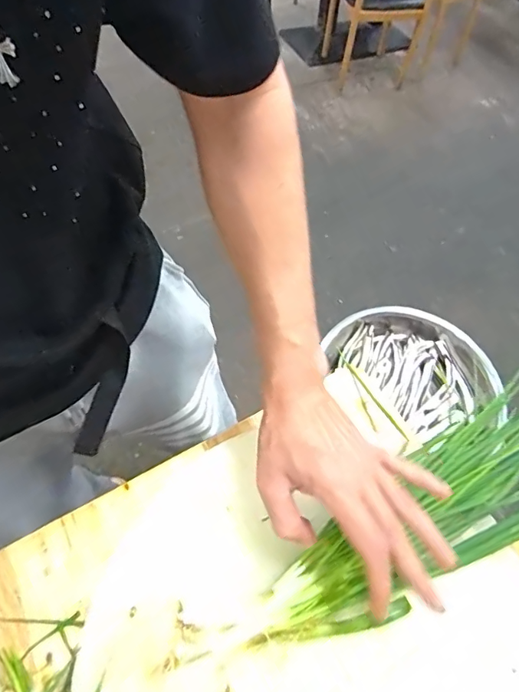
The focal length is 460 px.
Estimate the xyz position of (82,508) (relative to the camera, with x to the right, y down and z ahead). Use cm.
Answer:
(-16.7, 15.0, 47.1)

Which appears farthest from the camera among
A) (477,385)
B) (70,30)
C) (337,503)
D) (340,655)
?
(477,385)

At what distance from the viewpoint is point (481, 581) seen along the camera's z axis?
403mm

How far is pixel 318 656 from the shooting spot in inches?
15.60

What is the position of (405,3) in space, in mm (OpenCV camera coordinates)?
(680, -1590, 1944)

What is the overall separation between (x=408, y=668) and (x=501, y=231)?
5.243 feet

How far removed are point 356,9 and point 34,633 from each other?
2.197 meters

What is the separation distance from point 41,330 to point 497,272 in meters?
1.592

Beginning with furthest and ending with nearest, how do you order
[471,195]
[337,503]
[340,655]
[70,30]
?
[471,195] > [340,655] > [337,503] > [70,30]

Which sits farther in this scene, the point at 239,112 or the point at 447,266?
the point at 447,266

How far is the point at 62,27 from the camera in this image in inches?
7.95

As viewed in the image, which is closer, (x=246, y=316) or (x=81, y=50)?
(x=81, y=50)

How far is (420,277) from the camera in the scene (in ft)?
5.225

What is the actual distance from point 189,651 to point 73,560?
14.1cm

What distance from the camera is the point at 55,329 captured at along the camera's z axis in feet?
1.222

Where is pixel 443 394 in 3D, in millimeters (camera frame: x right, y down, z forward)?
(488, 120, 1236)

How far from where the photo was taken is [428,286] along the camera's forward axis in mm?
1565

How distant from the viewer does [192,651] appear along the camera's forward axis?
378 millimetres

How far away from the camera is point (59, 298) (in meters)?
0.356

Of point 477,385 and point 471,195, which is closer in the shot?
point 477,385

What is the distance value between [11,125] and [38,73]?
1.35 inches

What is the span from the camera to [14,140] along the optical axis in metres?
0.245

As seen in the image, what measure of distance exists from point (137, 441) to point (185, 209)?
69.0cm
